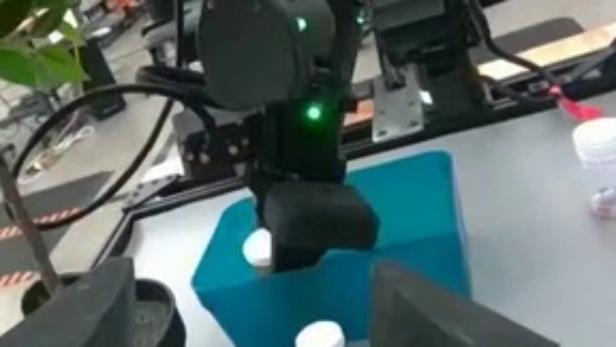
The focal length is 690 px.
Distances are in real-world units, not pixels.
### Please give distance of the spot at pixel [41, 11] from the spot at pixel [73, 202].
316.9 centimeters.

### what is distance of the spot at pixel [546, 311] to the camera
44.6 centimeters.

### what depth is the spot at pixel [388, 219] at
55.9 centimeters.

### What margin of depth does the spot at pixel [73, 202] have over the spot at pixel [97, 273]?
319.9 centimeters.

